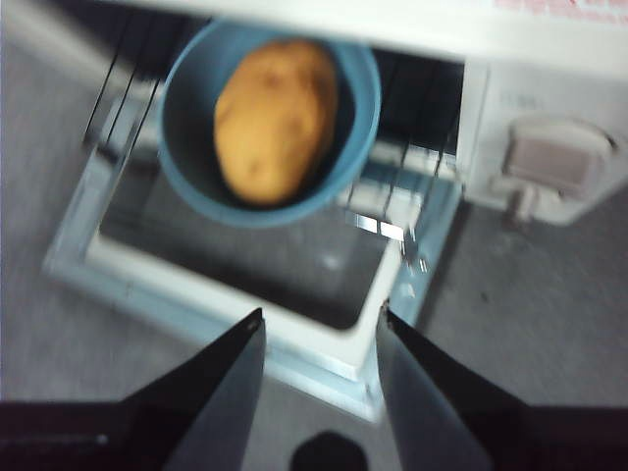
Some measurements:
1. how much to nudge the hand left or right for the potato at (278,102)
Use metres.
Something like 0.021 metres to the left.
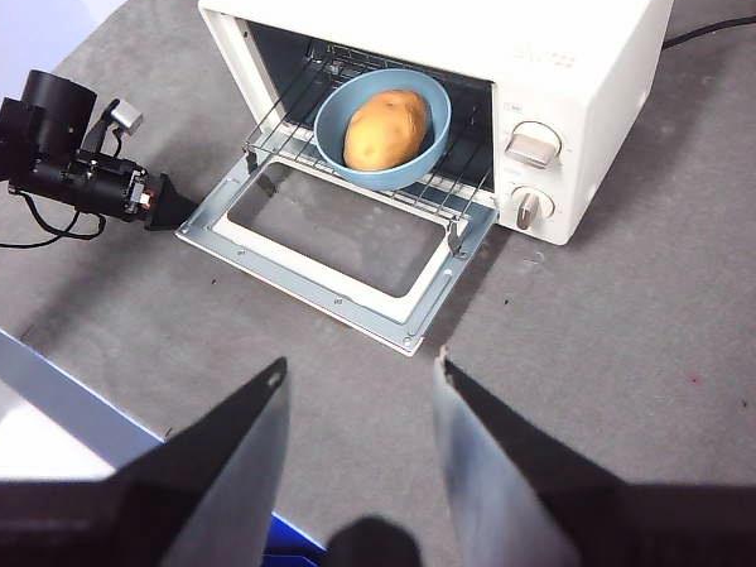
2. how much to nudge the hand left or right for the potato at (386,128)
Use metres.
Something like 0.021 metres to the right.
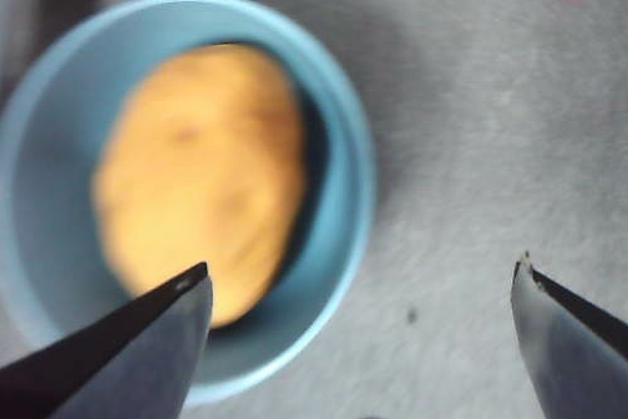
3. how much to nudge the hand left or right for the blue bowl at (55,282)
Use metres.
Something like 0.102 metres to the left.
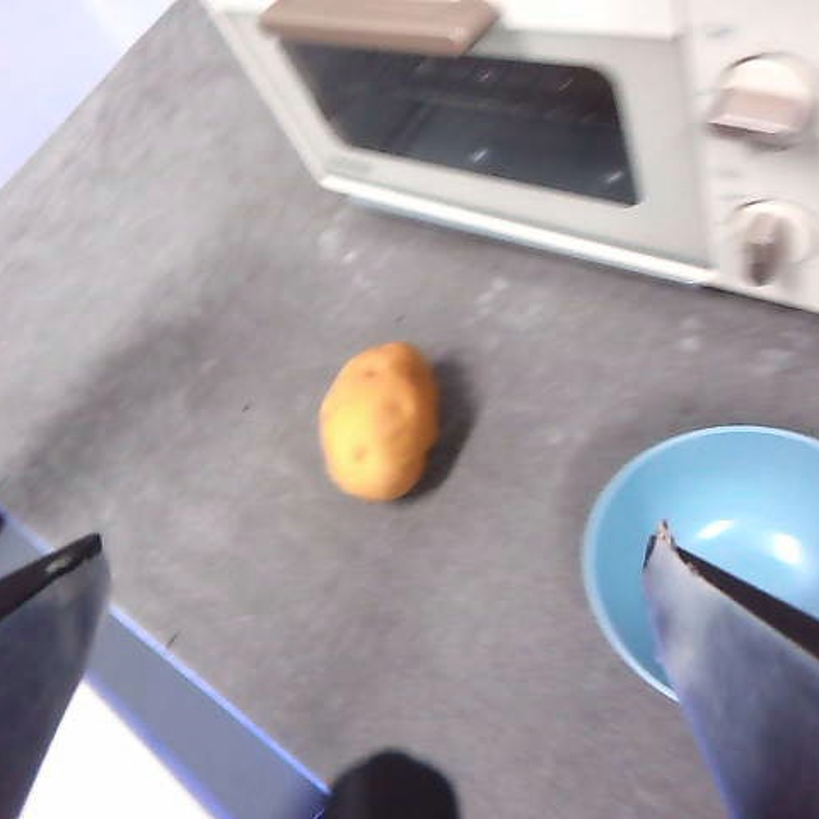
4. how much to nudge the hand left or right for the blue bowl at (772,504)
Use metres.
Something like 0.175 metres to the right.
